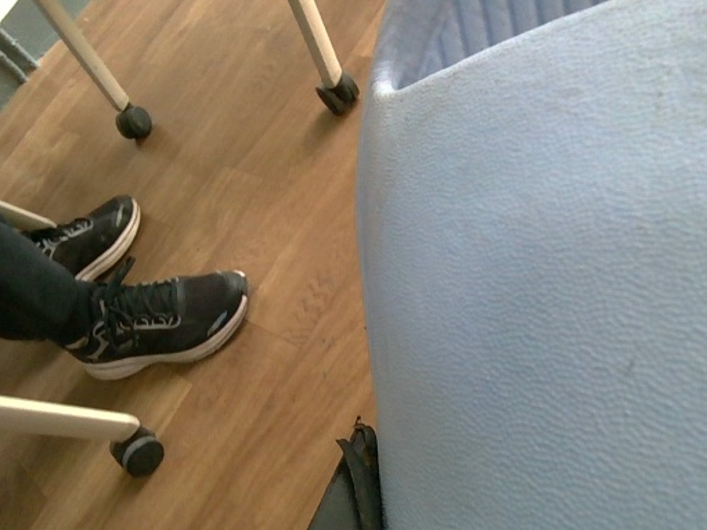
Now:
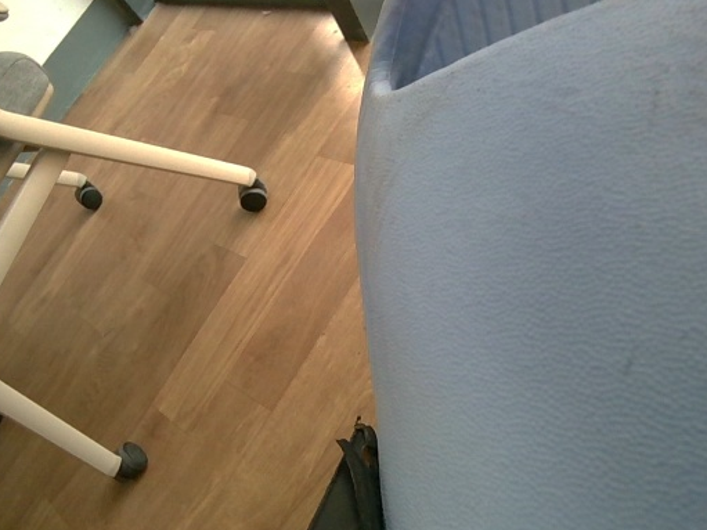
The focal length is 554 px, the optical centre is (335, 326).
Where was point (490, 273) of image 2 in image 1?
moved
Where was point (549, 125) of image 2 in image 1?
moved
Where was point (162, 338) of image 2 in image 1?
hidden
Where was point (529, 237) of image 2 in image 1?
moved
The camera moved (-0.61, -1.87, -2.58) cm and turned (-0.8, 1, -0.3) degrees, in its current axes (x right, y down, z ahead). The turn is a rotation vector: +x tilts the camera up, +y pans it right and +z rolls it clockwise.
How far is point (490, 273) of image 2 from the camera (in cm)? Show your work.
In image 1: it moved, so can't triangulate
Depth by eye ≈ 6.3 cm
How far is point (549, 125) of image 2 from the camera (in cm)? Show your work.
In image 1: it moved, so can't triangulate
Depth by eye ≈ 6.1 cm
